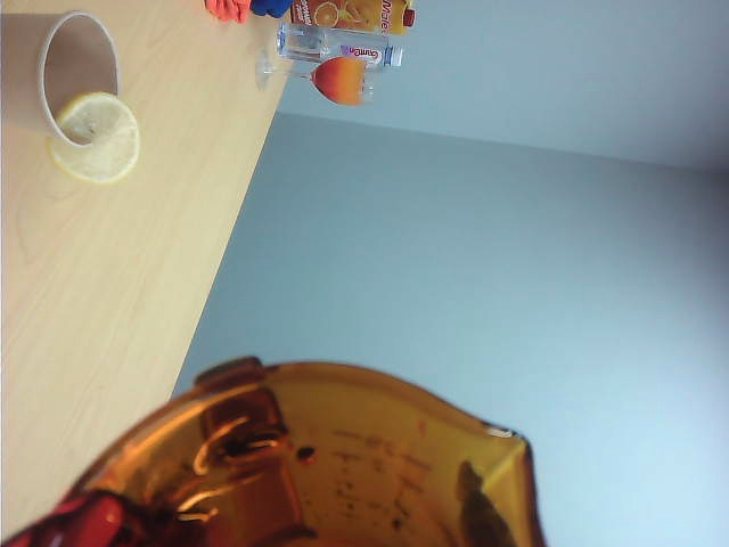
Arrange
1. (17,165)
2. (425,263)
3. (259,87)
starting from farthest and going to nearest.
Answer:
(425,263) → (259,87) → (17,165)

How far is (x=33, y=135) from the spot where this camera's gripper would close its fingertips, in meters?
0.410

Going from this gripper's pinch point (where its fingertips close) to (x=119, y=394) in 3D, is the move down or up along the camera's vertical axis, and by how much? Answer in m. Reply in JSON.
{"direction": "down", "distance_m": 0.101}

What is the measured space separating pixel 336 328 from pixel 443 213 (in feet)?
2.342

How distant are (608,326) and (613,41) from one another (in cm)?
110.4

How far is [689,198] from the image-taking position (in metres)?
2.330

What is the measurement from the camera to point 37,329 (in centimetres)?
43.2

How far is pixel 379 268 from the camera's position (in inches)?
79.60

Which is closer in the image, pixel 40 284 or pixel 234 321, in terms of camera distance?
pixel 40 284

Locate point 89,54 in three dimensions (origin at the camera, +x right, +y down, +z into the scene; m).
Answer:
(-0.174, -0.135, 0.322)

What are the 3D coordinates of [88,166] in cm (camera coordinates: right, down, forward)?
(-17.4, -6.5, 32.1)

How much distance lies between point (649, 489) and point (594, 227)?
104.9cm

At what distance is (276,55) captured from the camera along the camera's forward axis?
3.146 feet

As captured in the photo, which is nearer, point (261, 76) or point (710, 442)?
point (261, 76)

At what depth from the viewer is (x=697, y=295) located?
2042 millimetres

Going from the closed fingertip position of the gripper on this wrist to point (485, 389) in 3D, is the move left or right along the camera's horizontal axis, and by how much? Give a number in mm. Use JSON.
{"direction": "right", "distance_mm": 397}

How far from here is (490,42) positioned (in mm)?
2099

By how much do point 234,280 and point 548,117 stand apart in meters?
1.541

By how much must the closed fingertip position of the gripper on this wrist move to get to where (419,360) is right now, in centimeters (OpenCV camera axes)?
(17.9, 27.3, 170.9)

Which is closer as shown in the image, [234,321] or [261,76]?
[261,76]

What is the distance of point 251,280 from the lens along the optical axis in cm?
196.4

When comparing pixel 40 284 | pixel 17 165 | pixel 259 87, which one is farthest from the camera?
pixel 259 87

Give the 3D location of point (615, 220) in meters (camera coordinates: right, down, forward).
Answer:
(1.046, -0.219, 2.226)

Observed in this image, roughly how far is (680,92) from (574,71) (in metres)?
0.450

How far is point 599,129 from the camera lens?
2335 millimetres

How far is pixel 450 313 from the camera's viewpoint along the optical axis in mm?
1919

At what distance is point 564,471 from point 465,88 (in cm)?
157.7
